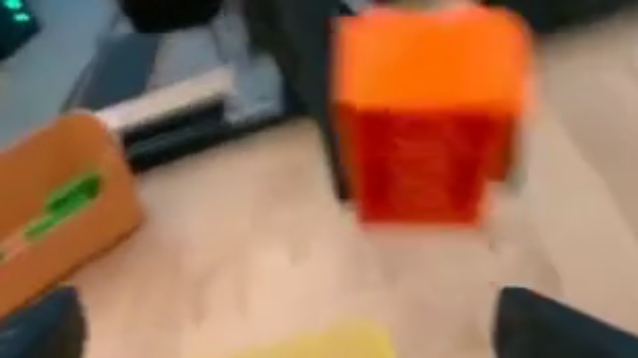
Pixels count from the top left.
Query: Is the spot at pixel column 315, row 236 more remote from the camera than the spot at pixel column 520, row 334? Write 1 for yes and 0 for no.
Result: 1
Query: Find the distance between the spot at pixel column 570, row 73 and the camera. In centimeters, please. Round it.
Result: approximately 58 cm
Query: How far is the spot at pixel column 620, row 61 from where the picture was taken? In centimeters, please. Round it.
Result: approximately 57 cm
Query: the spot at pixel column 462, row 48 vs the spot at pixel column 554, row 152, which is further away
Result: the spot at pixel column 554, row 152
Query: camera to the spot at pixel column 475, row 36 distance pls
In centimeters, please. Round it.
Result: approximately 11 cm
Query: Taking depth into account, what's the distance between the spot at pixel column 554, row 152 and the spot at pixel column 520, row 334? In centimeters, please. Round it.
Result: approximately 42 cm
